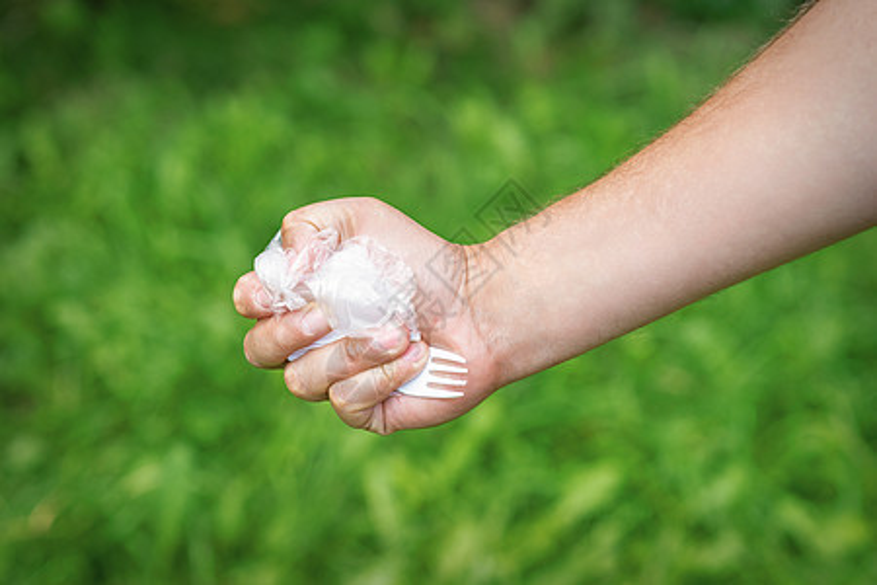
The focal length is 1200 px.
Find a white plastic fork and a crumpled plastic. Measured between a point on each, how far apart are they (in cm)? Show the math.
White plastic fork: pixel (423, 377), depth ≈ 53.2 cm
Crumpled plastic: pixel (340, 283), depth ≈ 50.4 cm
Offset across the image ≈ 5.4 cm
Depth offset = 53.2 - 50.4 = 2.8 cm
Total distance = √(offset across the image² + depth offset²) = √(5.4² + 2.8²) = 6.1 cm
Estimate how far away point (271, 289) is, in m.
0.52
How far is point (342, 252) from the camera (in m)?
0.52
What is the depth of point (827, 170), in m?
0.46
